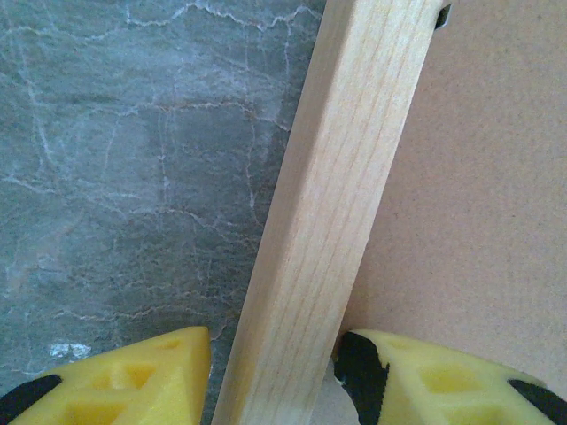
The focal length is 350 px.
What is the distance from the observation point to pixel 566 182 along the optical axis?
0.375 feet

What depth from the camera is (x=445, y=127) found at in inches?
4.04

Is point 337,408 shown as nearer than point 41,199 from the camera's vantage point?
No

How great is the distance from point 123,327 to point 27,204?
0.131ft

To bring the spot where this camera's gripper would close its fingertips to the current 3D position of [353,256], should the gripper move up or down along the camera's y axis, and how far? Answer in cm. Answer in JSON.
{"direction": "up", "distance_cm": 2.5}

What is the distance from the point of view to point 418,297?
0.369 feet

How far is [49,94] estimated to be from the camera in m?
0.081

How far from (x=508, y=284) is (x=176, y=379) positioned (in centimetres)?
11.1

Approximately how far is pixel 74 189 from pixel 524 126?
0.430ft

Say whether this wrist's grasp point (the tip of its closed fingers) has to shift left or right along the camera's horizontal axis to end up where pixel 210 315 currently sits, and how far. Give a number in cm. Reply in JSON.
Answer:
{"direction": "left", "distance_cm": 2.1}

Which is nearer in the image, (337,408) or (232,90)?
(232,90)

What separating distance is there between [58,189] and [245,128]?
0.049 m

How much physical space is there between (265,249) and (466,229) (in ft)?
0.219

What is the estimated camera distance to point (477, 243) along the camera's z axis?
113 millimetres

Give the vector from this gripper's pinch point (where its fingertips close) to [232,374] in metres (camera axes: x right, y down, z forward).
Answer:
(-0.014, 0.009, 0.000)

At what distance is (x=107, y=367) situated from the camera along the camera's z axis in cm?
7.1

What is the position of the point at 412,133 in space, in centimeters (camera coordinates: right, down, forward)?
(3.9, -2.3, 10.1)

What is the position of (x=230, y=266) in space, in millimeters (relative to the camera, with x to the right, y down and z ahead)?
(-14, 15, 99)

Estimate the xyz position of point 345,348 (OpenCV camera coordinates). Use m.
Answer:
(0.019, 0.038, 0.097)

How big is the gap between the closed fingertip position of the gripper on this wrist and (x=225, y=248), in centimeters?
3.0

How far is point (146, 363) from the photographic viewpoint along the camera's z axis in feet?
0.233

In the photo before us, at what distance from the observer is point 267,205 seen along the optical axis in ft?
0.320

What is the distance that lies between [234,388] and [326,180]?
0.188ft

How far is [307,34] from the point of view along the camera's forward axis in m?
0.090
